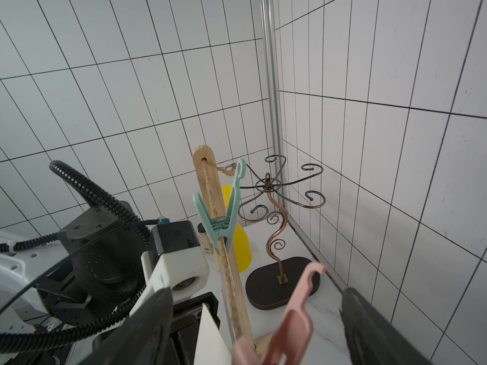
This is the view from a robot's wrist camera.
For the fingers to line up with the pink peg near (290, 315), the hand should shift 14mm to the right.
